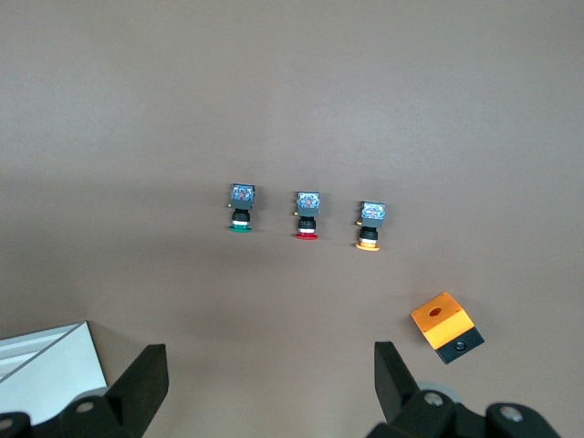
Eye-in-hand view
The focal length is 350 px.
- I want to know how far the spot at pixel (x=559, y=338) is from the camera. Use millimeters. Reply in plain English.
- Relative to the camera, the spot at pixel (x=559, y=338) sits at a depth of 612 mm.
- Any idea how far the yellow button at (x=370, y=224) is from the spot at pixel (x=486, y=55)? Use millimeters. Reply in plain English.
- The vector from the yellow button at (x=370, y=224) to the spot at pixel (x=486, y=55) has a length of 316 mm.
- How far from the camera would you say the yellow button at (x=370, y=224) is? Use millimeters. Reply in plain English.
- The camera sees the yellow button at (x=370, y=224) at a depth of 569 mm.
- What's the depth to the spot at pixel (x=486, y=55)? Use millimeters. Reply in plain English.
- The distance from the camera to the spot at pixel (x=486, y=55) comes out to 537 mm.
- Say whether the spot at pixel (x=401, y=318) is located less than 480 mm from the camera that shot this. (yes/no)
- No.
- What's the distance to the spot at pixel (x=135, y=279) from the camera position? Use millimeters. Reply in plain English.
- The spot at pixel (x=135, y=279) lies at roughly 640 mm from the camera.
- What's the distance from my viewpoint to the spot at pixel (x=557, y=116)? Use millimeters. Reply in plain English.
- In camera coordinates, the spot at pixel (x=557, y=116) has a depth of 547 mm.
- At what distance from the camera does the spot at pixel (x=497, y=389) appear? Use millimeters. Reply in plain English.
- The z-distance from the camera to the spot at pixel (x=497, y=389) is 636 mm.
